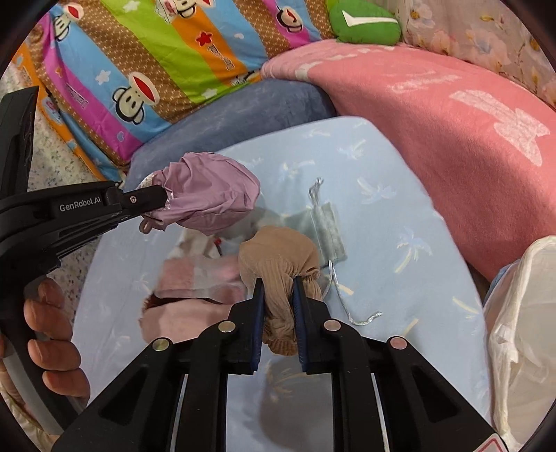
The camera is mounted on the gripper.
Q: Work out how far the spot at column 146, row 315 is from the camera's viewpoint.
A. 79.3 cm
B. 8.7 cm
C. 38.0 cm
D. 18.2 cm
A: D
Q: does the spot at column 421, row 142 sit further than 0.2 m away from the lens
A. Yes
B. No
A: A
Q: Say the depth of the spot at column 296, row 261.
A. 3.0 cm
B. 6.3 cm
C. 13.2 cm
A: C
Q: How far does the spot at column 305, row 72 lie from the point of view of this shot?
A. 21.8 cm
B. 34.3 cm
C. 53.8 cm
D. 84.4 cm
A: C
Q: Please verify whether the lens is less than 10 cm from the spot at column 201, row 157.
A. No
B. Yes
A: A
